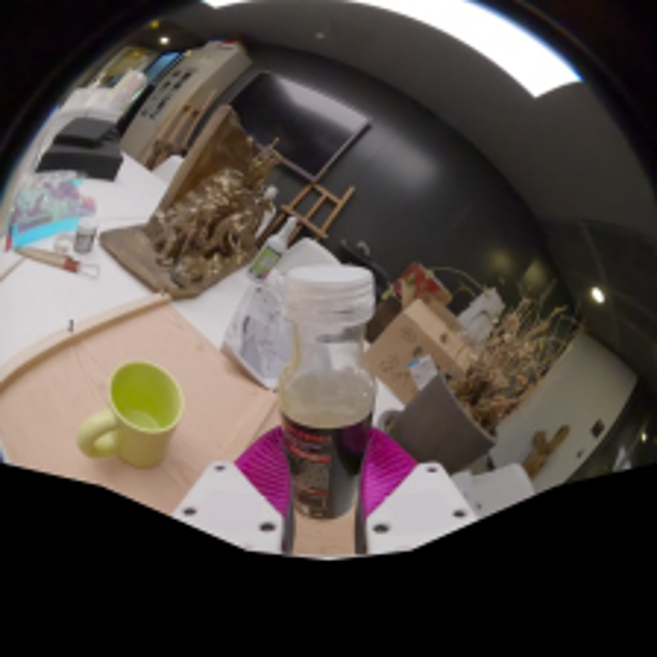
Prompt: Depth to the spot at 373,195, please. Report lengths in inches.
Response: 84.4 in

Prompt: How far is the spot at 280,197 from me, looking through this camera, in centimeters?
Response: 219.3 cm

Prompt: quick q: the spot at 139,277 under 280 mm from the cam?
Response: no

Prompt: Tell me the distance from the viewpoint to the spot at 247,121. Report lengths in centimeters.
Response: 185.8 cm

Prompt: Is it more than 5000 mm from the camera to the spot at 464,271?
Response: no

